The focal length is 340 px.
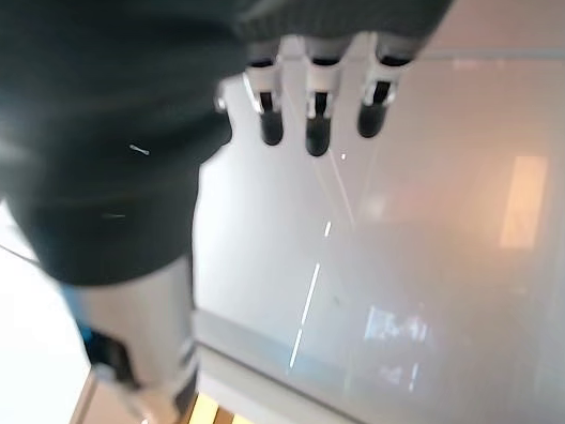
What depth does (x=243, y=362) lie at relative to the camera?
0.521m

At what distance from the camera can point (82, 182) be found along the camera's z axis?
5.4 centimetres

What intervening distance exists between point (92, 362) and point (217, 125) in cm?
6.0

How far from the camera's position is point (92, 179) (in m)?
0.054

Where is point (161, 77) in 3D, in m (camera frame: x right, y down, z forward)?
(-0.018, -0.019, 0.049)

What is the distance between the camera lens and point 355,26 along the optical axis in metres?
0.067

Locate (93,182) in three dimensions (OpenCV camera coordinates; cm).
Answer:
(-3.1, -0.5, 5.4)

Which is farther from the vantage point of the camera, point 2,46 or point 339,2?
point 339,2

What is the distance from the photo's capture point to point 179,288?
0.239ft

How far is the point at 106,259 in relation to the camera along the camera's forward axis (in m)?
0.063

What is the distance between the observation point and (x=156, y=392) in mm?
81

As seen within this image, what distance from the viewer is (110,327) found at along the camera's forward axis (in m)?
0.070

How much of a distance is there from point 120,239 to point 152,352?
1.22 inches

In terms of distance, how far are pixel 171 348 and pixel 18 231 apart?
0.040m

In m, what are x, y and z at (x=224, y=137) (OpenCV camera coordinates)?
(-0.011, -0.014, 0.063)

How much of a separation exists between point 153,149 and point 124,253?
0.021 m

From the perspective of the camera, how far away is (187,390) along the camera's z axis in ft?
0.289

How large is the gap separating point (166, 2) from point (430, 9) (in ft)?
0.168
